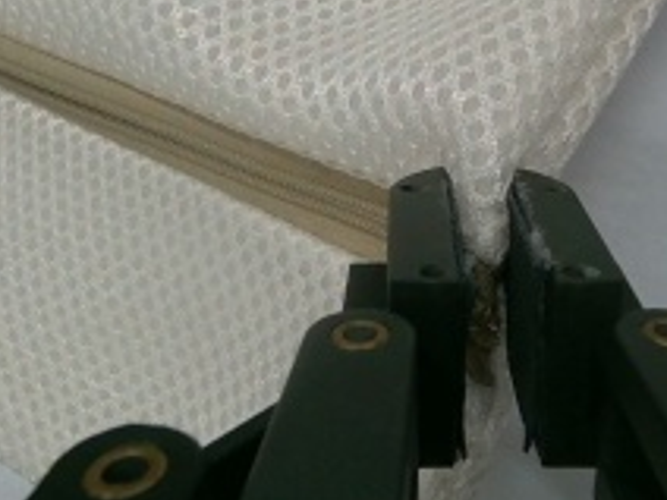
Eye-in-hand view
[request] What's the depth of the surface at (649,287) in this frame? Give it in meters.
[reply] The surface at (649,287) sits about 0.129 m away.
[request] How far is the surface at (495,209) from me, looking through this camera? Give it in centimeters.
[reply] About 10.2 cm from the camera.
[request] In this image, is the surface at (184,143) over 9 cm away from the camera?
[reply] Yep
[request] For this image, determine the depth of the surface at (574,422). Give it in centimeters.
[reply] I'd say 7.8 cm.
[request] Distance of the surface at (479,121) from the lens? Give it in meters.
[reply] That's 0.101 m.
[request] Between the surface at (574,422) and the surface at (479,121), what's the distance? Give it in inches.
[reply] The distance is about 1.8 in.
